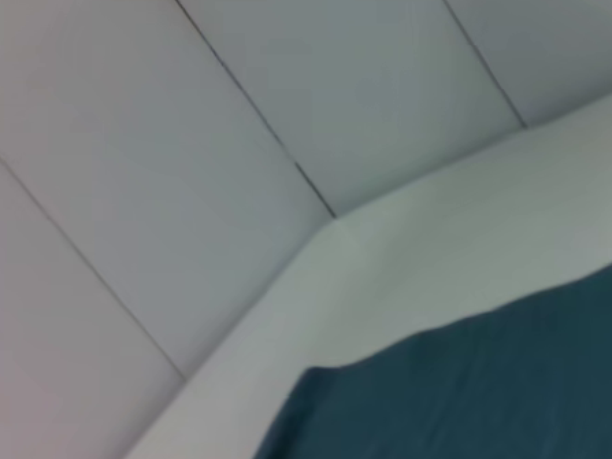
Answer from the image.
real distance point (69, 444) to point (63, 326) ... 5.1 in
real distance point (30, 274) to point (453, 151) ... 21.9 in
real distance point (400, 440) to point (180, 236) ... 23.4 in
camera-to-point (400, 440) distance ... 23.1 in
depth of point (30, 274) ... 38.0 in
